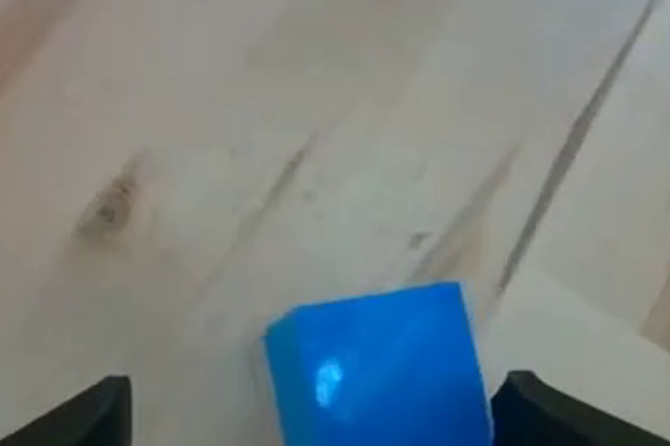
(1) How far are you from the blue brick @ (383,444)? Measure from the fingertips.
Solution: 14 mm.
